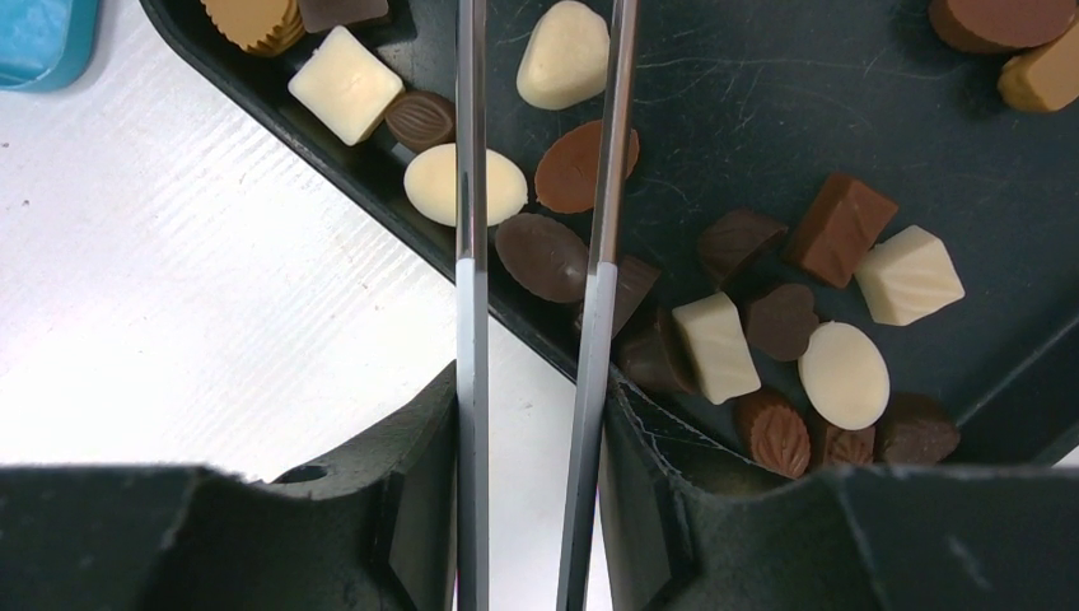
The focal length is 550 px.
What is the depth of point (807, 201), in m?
0.193
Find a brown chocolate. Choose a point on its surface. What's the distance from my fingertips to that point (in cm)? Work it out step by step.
Where the fingertips would meet: at (530, 369), depth ~ 15.0 cm
Brown chocolate: at (915, 427), depth ~ 19.6 cm
Ahead = object depth - fingertip depth = 19.6 - 15.0 = 4.6 cm
Right of the fingertips ~ 13.8 cm
Down from the fingertips ~ 2.6 cm
Distance = sqrt(ahead**2 + right**2 + down**2) = sqrt(4.6**2 + 13.8**2 + 2.6**2) = 14.8 cm
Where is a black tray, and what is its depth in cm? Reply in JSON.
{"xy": [795, 89], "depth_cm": 18.5}
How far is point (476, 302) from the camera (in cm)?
11.1
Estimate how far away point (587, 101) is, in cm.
18.7
